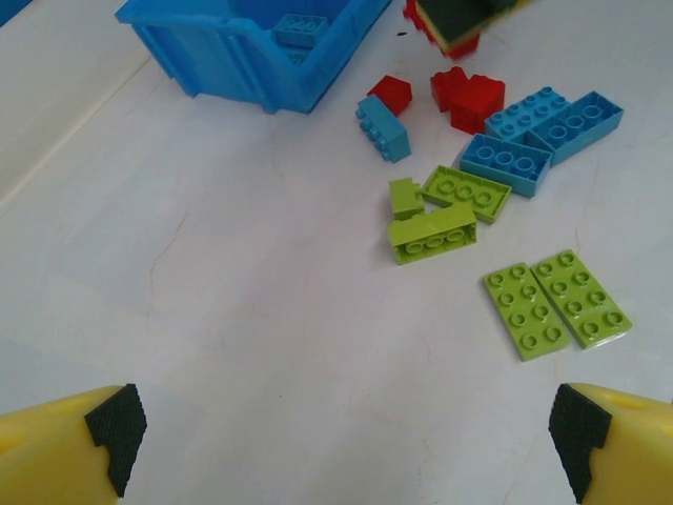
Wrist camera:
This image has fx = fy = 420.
- How far apart are the small blue brick @ (383, 127) and pixel (187, 130) in real space, point to point (cm)? No need to be exact. Just the number.
= 26
- How far apart are the blue bin tray @ (226, 47) and the lime green bar @ (431, 234) in real space, point to point (cm)? No need to be exact. Just the number.
= 27
- How far apart are pixel (38, 328) and pixel (638, 109) in real space, point to point (cm)? No need to be exact. Just the number.
= 59
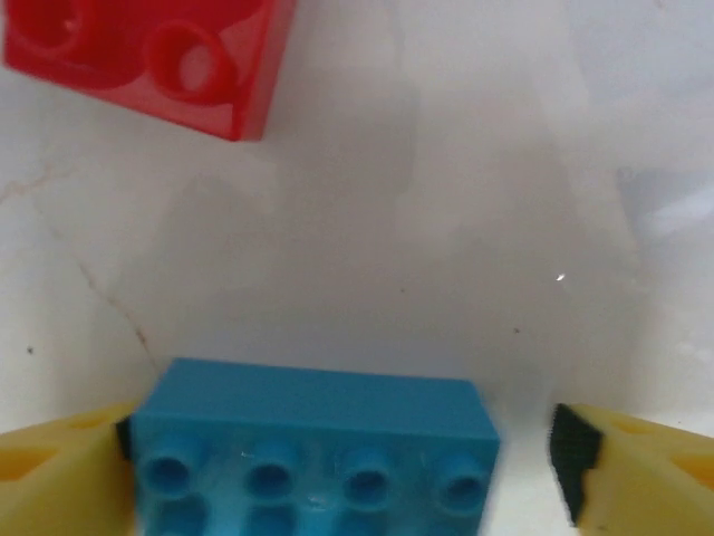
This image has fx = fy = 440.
- How far apart are pixel (395, 302) and pixel (285, 441) in real space, point to point (cm)? No need to be exact. Just the number.
= 3
- How far apart are pixel (404, 472) and pixel (153, 286) in real space, point to point (cm)? No need to be exact. Just the number.
= 6
- How far apart are the light blue brick @ (315, 448) and pixel (480, 299) in real space, point to point (cm)? No need to be exact. Just the number.
= 4
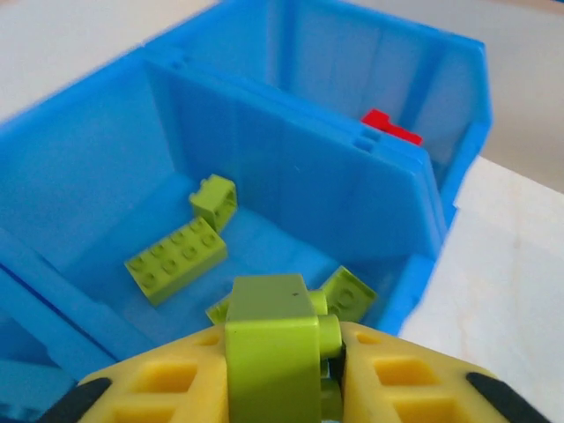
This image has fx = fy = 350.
- How far apart are the long plate @ (176, 258) and the blue bin @ (291, 150) in real space, point to point (cm)? No need to be exact. Just the number.
= 11
- How far apart are pixel (263, 308) and the lime green lego @ (269, 348) in real space, point to point (cm)? No need to be exact. Just the number.
= 1
- How far apart are pixel (399, 55) and pixel (300, 225) in real space, point to point (cm)? No need to be exact. Just the number.
= 17
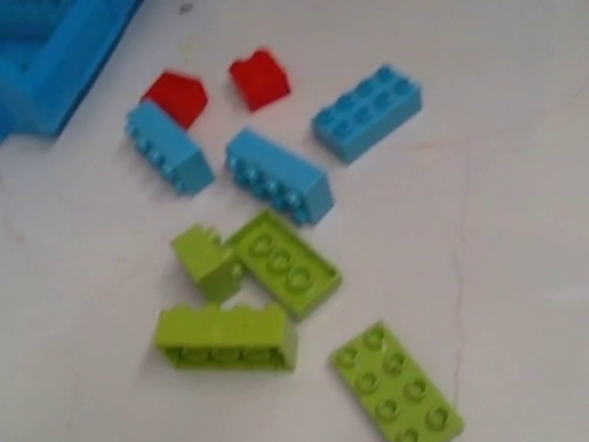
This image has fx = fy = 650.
- How far apart are pixel (14, 0) and the white bench @ (507, 25) in real space, point to point (cm)? No need to be exact. Just the number.
= 38
- How far apart are pixel (352, 4) and pixel (259, 276) in real space, point to point (cm)? No need to be exact. Just the number.
= 24
- How far apart are pixel (438, 305) and pixel (276, 84) in real space, point to point (cm)? No need to be exact. Just the number.
= 18
